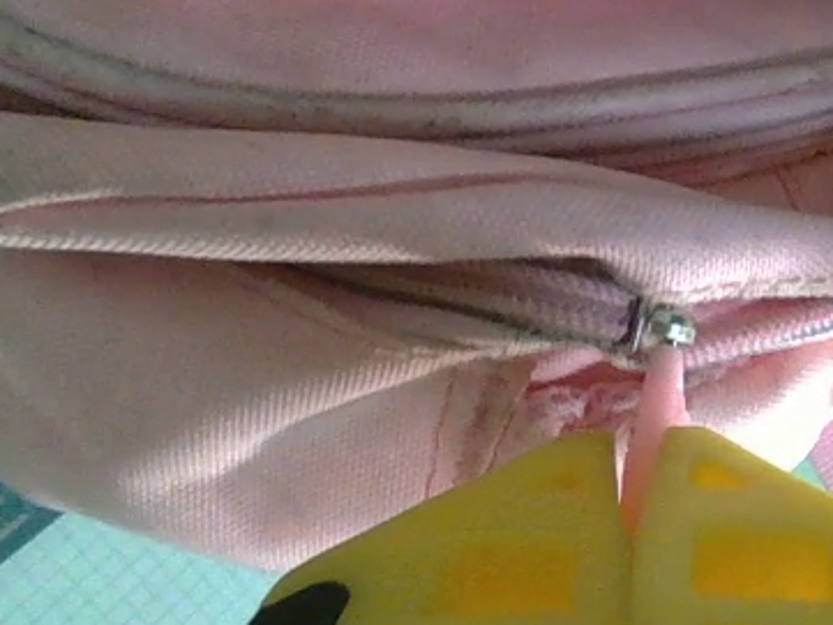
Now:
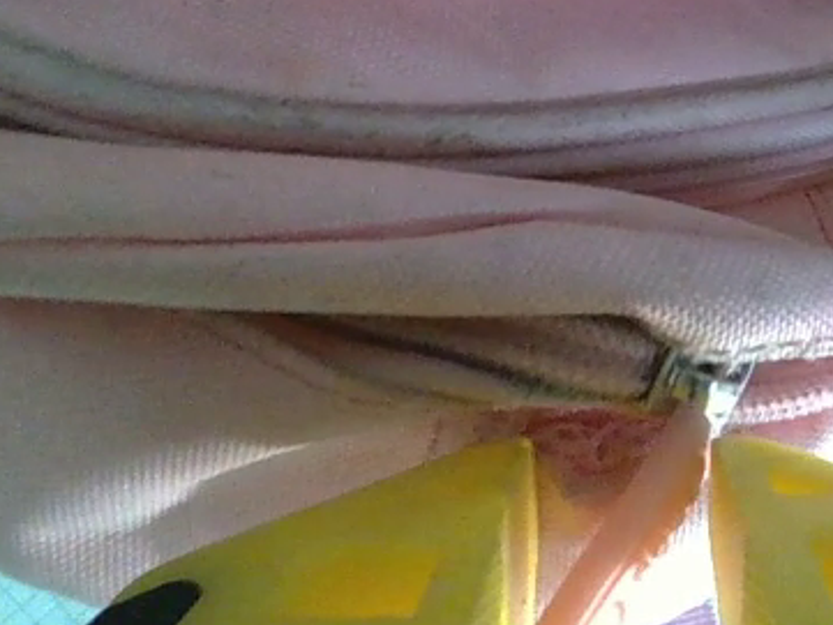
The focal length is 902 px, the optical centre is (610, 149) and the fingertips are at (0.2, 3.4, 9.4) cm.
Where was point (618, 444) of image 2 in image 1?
[602, 401]
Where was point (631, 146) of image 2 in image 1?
[602, 128]
